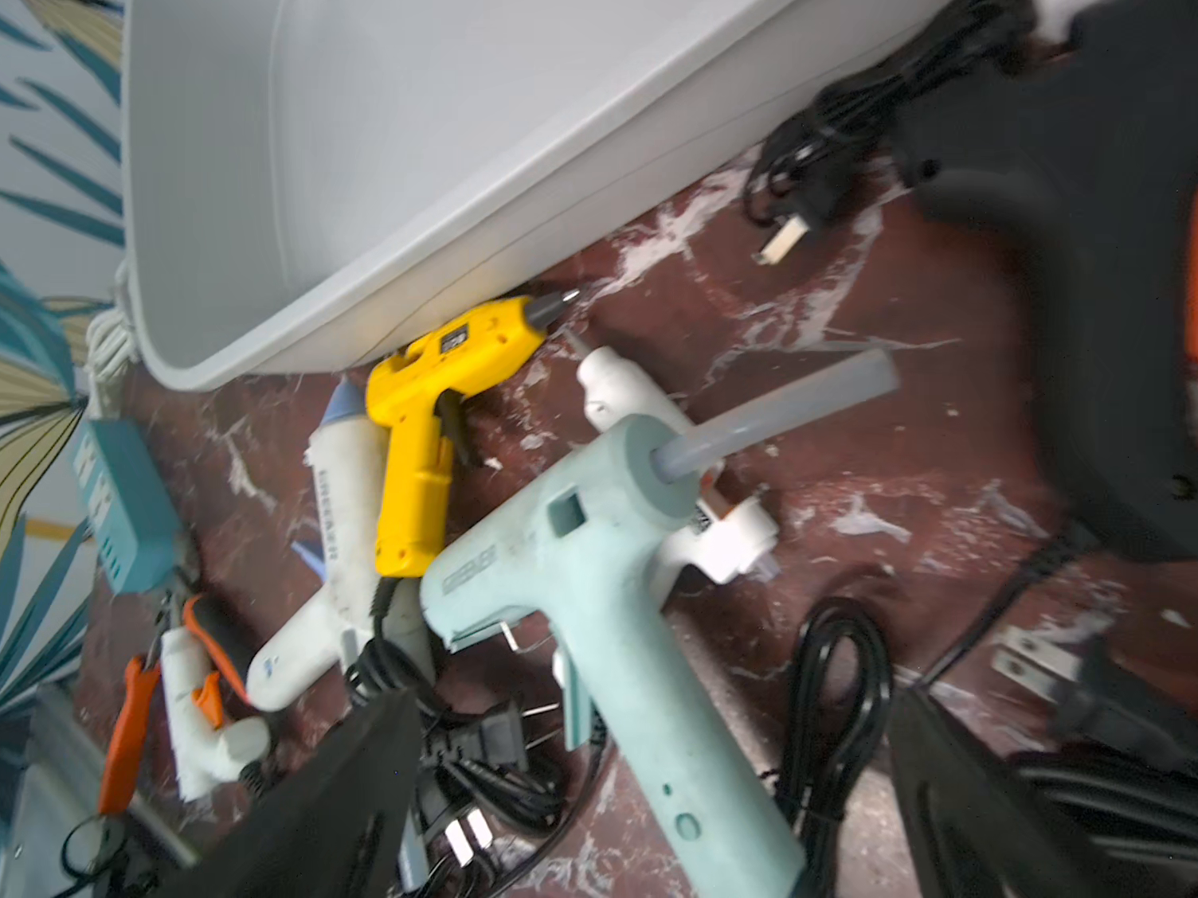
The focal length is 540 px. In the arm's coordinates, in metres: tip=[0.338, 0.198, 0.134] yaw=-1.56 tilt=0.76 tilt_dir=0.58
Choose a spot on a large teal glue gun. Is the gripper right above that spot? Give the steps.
Large teal glue gun: at (600, 536)
Where the gripper would land: (799, 606)
Offset right in the picture ≈ -0.051 m
Offset up in the picture ≈ 0.026 m
Picture right, in the arm's axes = (cos(yaw), sin(yaw)) = (cos(-1.56), sin(-1.56)) = (0.011, -1.000)
Picture up, in the arm's axes = (-sin(yaw), cos(yaw)) = (1.000, 0.011)
Move = offset right × picture right + offset up × picture up = -0.051 × (0.011, -1.000) + 0.026 × (1.000, 0.011) = (0.025, 0.051) m
New position = tip + move = (0.338, 0.198) + (0.025, 0.051) = (0.363, 0.249) m
Length of the move = √(0.025² + 0.051²) = 0.057 m
Lined up (within 0.02 m)? 0.057 ≥ 0.02, so no
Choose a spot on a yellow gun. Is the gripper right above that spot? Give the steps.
Yellow gun: at (428, 405)
Where the gripper would land: (799, 606)
Offset right in the picture ≈ -0.176 m
Offset up in the picture ≈ 0.081 m
Picture right, in the arm's axes = (cos(yaw), sin(yaw)) = (cos(-1.56), sin(-1.56)) = (0.011, -1.000)
Picture up, in the arm's axes = (-sin(yaw), cos(yaw)) = (1.000, 0.011)
Move = offset right × picture right + offset up × picture up = -0.176 × (0.011, -1.000) + 0.081 × (1.000, 0.011) = (0.079, 0.177) m
New position = tip + move = (0.338, 0.198) + (0.079, 0.177) = (0.417, 0.375) m
Length of the move = √(0.079² + 0.177²) = 0.194 m
Lined up (within 0.02 m)? 0.194 ≥ 0.02, so no
